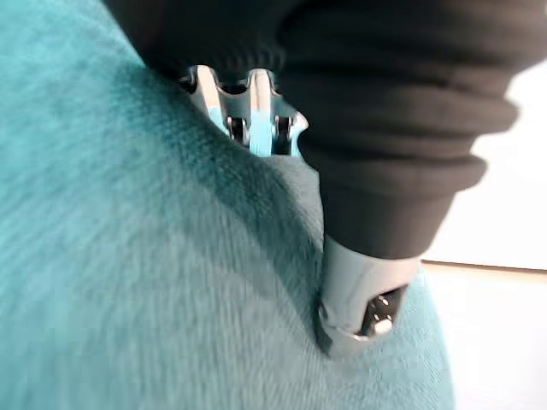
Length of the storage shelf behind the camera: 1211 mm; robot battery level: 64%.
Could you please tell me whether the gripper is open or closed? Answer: The gripper appears to be open, with a gap between its fingers.
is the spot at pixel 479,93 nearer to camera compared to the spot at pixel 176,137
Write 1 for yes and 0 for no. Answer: 1
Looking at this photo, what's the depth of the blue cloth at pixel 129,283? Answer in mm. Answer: around 63mm
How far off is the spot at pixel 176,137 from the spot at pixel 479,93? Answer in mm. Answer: around 77mm
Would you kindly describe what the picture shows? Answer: A close-up of a black and silver metallic gripper against a large teal, fabric-like surface, with a bright white area on the right.
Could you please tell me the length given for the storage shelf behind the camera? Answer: 1211 mm
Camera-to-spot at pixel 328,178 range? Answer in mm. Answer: around 66mm
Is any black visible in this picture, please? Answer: Yes, there is.
